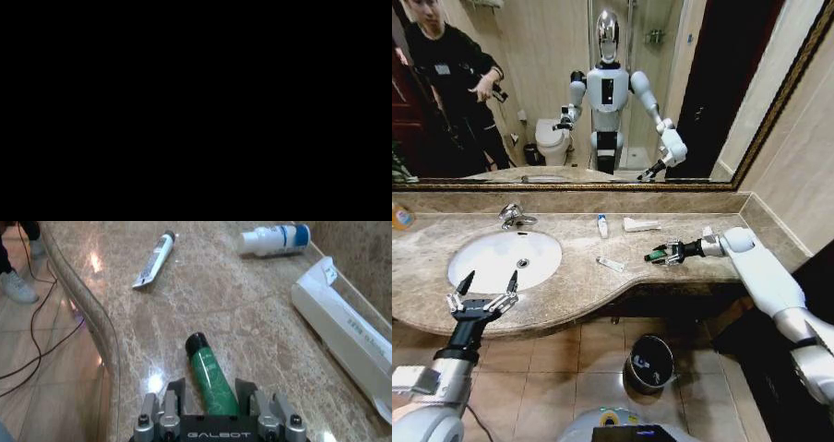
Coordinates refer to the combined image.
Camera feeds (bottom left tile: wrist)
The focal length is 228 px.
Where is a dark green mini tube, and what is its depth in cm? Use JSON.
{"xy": [207, 370], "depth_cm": 20.8}
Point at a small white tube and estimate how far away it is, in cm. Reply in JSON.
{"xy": [154, 258], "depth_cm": 32.5}
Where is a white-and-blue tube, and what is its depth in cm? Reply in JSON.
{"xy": [274, 238], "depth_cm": 38.9}
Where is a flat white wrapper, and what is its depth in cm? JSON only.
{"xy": [348, 328], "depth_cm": 24.2}
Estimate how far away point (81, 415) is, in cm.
100.1
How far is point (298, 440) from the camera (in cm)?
11.5
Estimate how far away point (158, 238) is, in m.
0.400
